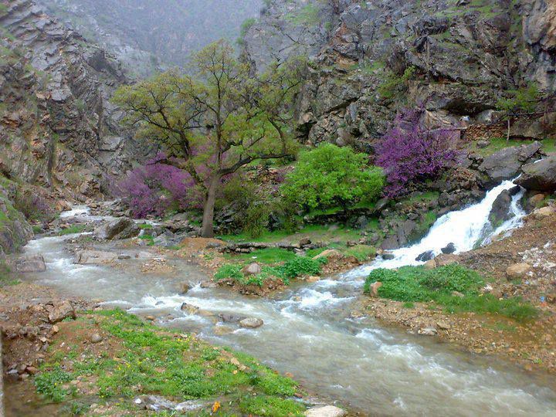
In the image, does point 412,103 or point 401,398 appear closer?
point 401,398

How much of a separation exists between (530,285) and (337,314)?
5.03 m

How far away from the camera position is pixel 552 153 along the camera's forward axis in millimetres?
17562

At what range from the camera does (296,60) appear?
37844mm

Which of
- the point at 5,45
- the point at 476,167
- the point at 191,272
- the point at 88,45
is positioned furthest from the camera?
the point at 88,45

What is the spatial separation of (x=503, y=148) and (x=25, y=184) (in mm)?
42777

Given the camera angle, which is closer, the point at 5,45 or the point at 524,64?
the point at 524,64

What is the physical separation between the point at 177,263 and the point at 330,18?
1630 inches

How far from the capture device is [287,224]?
20922mm

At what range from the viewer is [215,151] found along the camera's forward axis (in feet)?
71.3

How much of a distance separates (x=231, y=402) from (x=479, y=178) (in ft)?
54.7

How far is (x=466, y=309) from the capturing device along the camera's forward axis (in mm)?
9477

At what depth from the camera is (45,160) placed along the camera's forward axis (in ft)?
147

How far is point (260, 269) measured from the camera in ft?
43.7

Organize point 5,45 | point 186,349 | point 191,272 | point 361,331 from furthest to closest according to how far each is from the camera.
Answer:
point 5,45 → point 191,272 → point 361,331 → point 186,349

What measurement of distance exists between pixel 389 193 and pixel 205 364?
1536 centimetres

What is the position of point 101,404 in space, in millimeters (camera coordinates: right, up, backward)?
(-2335, -2591, -4875)

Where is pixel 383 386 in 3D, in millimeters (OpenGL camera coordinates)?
(1834, -3097, -6410)

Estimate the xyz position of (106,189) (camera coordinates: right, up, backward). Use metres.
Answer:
(-24.53, 2.70, -52.59)

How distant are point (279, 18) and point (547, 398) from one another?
55.9m

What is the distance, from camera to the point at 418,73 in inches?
1060

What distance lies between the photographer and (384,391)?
20.5 ft

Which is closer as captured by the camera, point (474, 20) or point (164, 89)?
point (164, 89)
